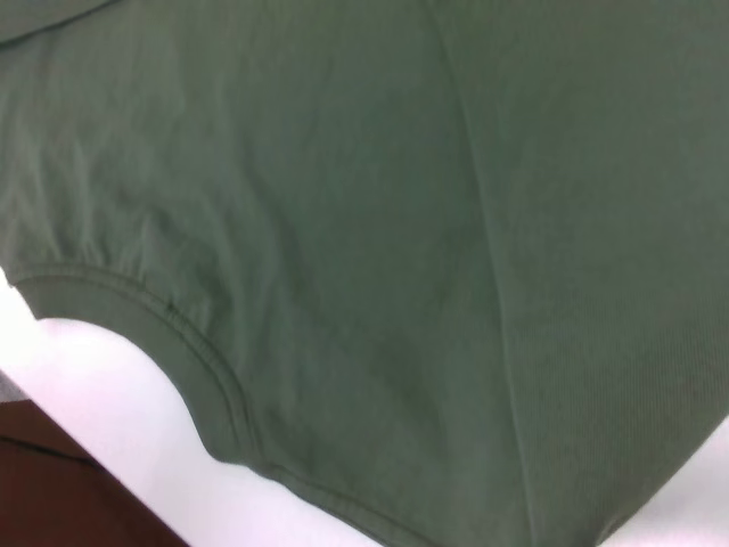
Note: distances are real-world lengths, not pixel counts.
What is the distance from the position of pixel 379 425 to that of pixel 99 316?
0.16 meters

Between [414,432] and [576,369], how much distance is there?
6.7cm

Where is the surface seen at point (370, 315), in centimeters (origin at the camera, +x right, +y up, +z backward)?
(0.0, -1.6, -26.9)

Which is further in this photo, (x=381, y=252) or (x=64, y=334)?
(x=64, y=334)

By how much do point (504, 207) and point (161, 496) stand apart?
20.7 cm

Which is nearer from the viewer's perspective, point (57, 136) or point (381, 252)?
point (381, 252)

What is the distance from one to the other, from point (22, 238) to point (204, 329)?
5.17 inches

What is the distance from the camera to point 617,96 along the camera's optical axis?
0.22 meters

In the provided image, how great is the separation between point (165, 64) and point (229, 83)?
40mm

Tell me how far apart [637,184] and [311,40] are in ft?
0.47

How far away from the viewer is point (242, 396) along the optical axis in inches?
11.80

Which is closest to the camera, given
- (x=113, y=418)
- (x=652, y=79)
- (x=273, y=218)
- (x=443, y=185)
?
(x=652, y=79)

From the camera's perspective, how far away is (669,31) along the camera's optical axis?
21.7 cm

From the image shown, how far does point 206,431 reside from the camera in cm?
30.8

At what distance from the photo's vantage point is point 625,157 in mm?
222

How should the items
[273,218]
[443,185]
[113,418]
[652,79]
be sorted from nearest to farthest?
[652,79], [443,185], [273,218], [113,418]

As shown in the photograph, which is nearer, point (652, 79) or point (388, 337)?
point (652, 79)

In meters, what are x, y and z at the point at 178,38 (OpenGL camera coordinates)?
(-0.088, 0.108, -0.318)

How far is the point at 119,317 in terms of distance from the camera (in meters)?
0.33

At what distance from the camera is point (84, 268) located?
34.5cm

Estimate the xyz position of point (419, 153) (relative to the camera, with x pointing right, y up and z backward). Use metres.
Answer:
(0.018, 0.046, -0.258)

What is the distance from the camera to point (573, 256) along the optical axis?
0.23 metres

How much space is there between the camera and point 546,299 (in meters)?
0.24
